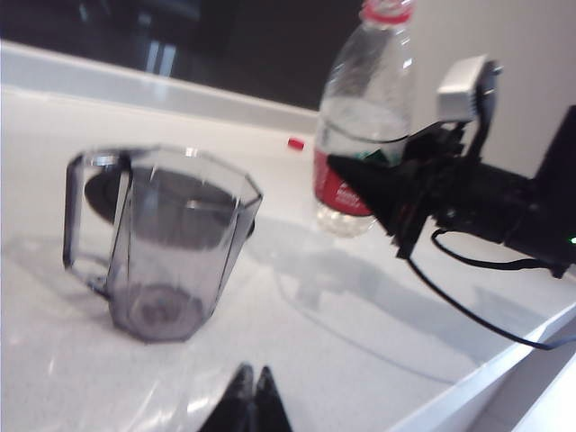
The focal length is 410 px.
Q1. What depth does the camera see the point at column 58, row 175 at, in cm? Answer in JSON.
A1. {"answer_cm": 39.6}

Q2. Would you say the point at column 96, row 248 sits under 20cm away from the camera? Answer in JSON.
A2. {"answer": false}

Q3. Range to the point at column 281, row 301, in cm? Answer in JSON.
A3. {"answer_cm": 34.0}

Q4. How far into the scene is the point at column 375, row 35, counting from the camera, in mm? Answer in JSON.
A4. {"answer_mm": 288}

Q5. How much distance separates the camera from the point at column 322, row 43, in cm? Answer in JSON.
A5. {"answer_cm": 85.1}

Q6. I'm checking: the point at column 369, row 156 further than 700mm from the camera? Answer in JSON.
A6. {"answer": false}

